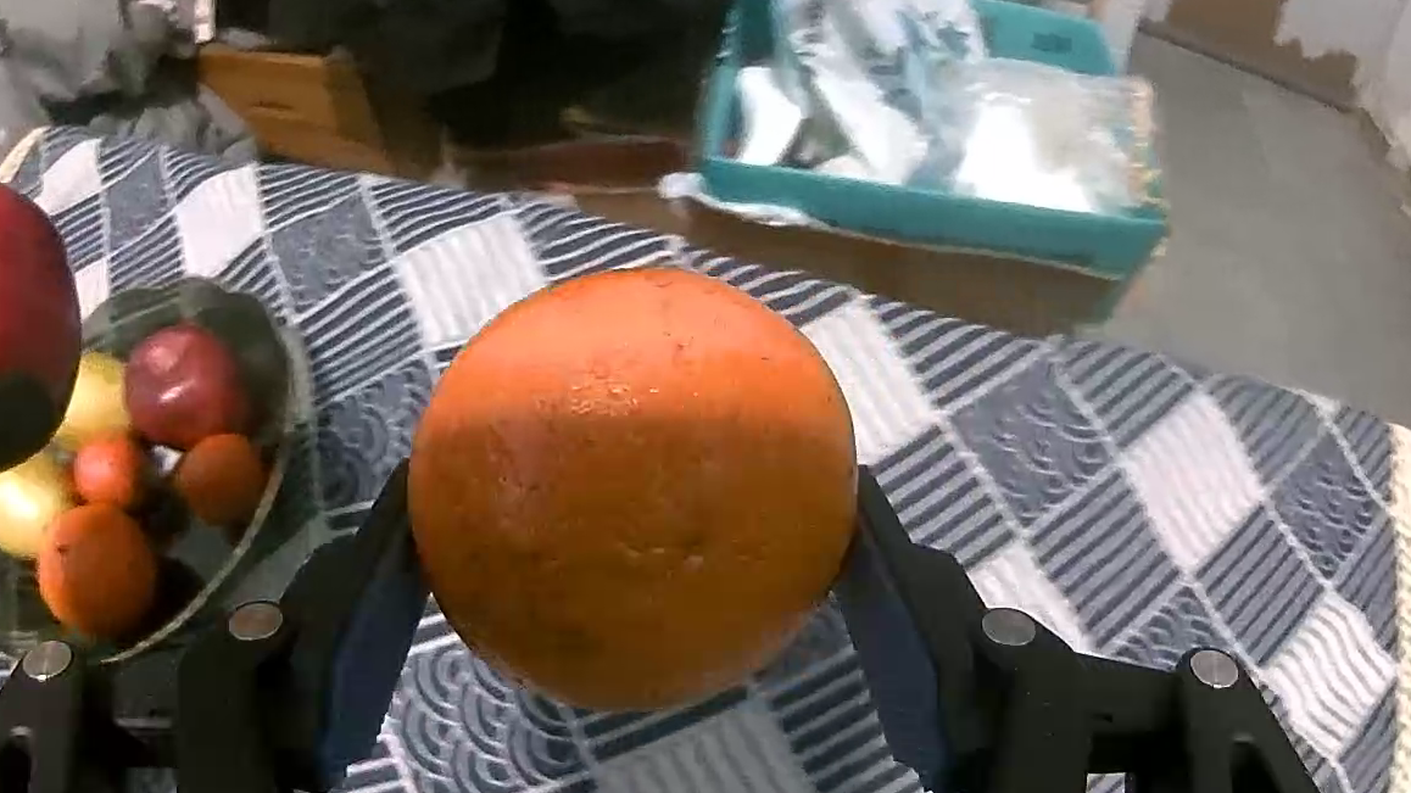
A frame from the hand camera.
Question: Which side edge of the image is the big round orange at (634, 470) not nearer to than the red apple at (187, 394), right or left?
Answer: left

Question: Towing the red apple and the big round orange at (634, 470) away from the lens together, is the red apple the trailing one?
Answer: no

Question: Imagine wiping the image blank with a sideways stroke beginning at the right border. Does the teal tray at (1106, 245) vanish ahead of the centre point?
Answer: yes

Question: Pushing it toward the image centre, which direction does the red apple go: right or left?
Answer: right

